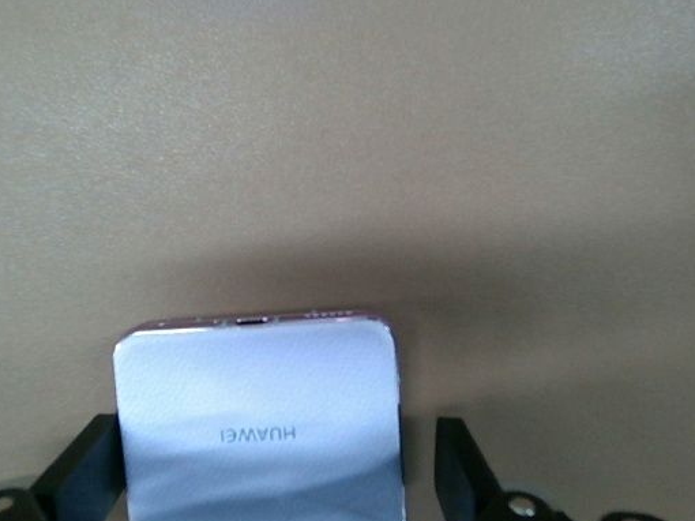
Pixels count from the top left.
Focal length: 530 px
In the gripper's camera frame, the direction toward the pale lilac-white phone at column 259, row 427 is up.
